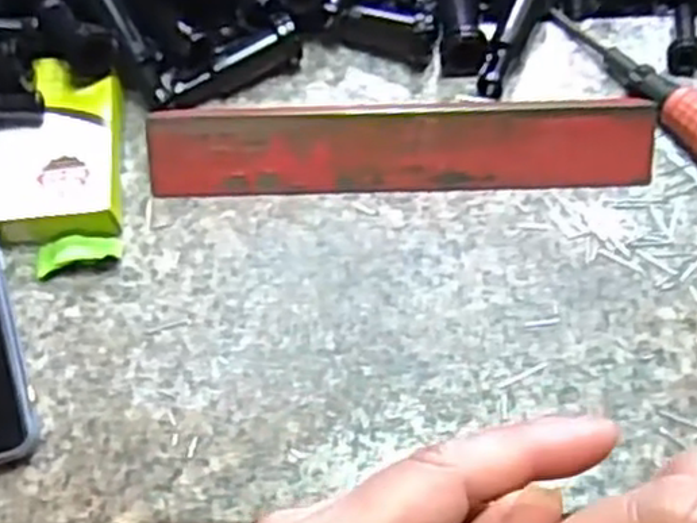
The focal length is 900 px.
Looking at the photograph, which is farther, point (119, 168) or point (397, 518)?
point (119, 168)

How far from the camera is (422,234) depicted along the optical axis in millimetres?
420

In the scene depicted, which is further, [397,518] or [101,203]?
[101,203]

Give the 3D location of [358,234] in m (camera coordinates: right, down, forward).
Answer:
(0.004, -0.011, 0.421)

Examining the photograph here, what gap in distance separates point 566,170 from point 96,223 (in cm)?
21.8

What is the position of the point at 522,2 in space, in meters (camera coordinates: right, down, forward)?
(0.086, -0.127, 0.474)

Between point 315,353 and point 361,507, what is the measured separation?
0.680ft

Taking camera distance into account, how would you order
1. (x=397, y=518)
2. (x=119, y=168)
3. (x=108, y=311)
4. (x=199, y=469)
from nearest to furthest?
1. (x=397, y=518)
2. (x=199, y=469)
3. (x=108, y=311)
4. (x=119, y=168)

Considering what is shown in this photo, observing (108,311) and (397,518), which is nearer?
(397,518)

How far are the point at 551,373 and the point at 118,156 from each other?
229 millimetres

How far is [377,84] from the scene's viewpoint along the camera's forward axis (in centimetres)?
47.2

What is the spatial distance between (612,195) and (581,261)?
41 mm

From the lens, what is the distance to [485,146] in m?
0.425

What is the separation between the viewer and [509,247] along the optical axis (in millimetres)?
416

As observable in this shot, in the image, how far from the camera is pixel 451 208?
428 mm

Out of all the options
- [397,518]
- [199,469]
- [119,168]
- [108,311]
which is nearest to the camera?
[397,518]

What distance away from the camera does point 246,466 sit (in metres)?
0.362

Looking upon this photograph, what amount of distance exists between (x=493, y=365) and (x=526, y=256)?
0.189ft

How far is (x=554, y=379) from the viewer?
38.1 centimetres

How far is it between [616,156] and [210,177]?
0.623 ft

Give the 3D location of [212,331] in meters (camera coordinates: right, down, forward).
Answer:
(-0.060, 0.032, 0.395)

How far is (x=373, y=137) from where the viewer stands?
16.68 inches

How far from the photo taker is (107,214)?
412 mm
